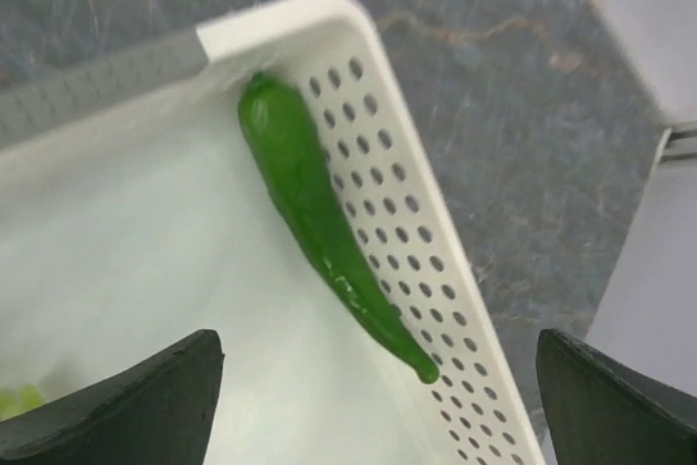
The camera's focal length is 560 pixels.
side offset from the jaws to the white basket at (37, 261) (centimeters; use signs: + is right): -14
the green pepper at (276, 114) distance from fingertips (centimeters): 14
the white basket at (37, 261) approach depth from fingertips (centimeters): 6
